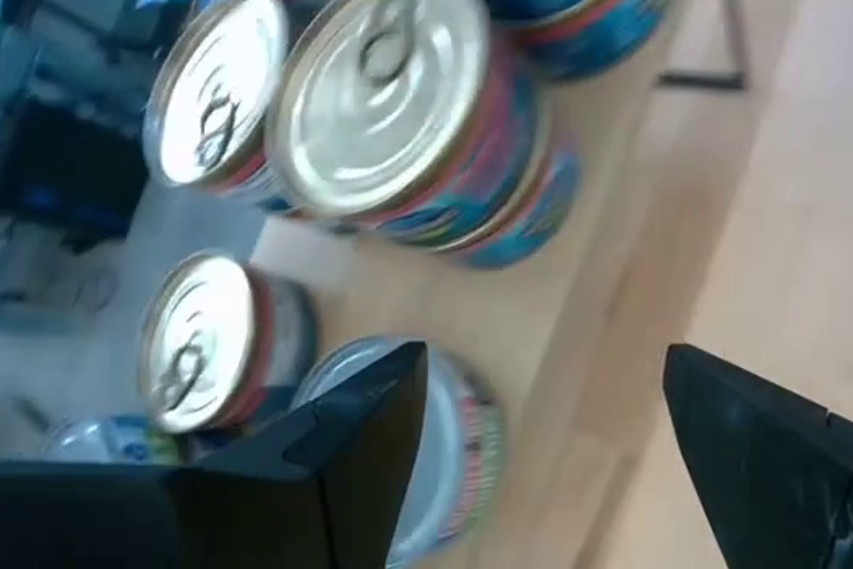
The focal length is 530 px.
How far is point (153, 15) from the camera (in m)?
2.555
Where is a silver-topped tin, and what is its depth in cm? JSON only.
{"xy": [218, 81], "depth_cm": 20.9}
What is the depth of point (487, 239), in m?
0.187
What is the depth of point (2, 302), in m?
2.391
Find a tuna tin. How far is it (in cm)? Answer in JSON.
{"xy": [227, 349], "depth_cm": 23.4}
